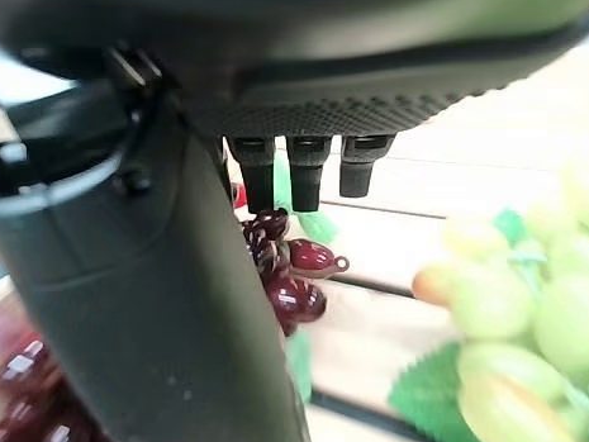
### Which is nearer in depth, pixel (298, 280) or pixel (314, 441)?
pixel (314, 441)

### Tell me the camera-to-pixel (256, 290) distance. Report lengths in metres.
0.072

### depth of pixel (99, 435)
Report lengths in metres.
0.129

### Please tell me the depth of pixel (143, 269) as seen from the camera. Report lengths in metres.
0.053

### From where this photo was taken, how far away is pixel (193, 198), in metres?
0.057

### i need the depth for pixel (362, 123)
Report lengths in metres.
0.074

